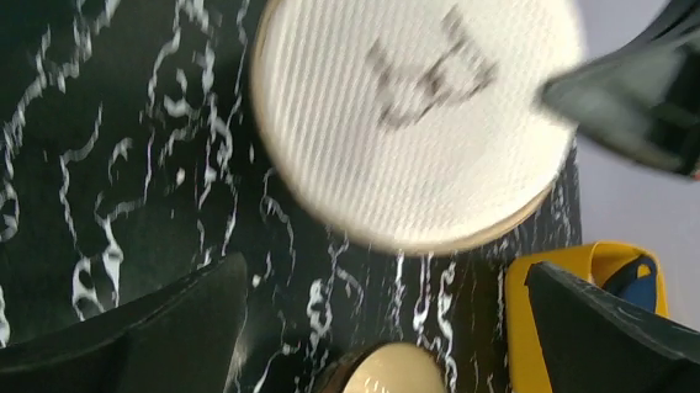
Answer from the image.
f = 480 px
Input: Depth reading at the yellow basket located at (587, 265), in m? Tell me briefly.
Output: 0.521 m, roughly.
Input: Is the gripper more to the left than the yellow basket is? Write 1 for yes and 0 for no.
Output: 1
